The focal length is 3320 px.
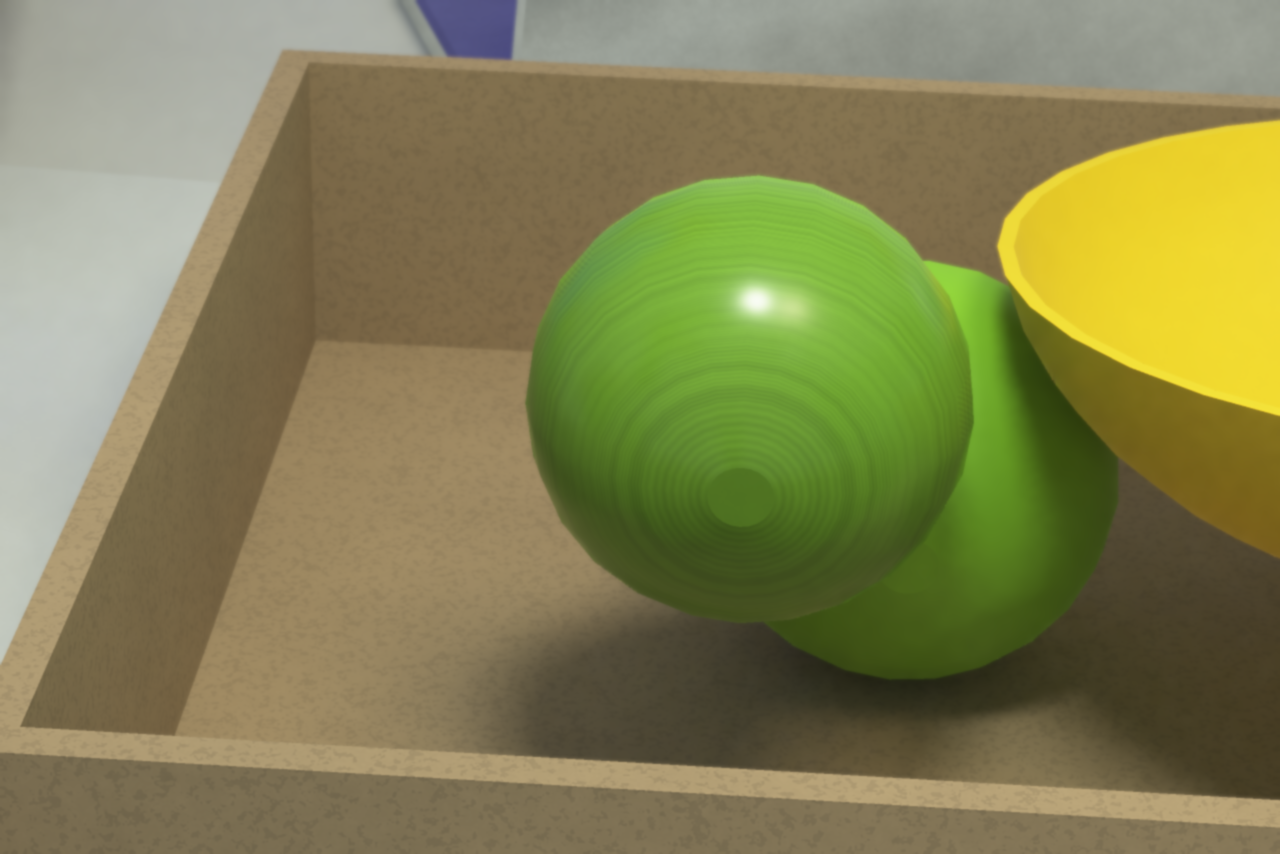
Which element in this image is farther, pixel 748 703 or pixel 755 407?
pixel 748 703

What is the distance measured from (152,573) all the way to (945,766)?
157 millimetres

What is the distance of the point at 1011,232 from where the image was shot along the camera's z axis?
2.082 ft

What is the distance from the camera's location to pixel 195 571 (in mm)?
663

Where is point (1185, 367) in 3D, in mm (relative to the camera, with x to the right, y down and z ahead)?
(110, -12, 671)

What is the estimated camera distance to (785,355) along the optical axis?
556 mm

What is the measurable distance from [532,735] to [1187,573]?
6.10 inches

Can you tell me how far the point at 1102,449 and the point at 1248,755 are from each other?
0.067 meters

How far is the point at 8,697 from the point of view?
0.528 m

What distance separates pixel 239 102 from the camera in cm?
94.8

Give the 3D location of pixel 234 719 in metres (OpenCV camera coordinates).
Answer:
(-0.080, 0.058, 0.656)

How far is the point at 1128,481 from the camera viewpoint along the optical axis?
751 millimetres

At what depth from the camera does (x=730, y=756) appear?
2.126 feet

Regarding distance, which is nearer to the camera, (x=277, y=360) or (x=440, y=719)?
(x=440, y=719)

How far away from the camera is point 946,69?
0.899m

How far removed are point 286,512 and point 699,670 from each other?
0.358ft

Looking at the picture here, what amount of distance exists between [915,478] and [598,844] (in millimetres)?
95

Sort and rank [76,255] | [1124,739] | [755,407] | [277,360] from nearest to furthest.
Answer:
[755,407], [1124,739], [277,360], [76,255]

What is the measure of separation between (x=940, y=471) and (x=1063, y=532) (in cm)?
7.0

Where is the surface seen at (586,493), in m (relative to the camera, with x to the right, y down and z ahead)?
(-0.009, 0.011, 0.573)

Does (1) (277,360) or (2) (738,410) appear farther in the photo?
(1) (277,360)

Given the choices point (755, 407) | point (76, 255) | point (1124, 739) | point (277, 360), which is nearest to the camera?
point (755, 407)

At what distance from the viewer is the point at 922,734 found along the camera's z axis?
65.6cm
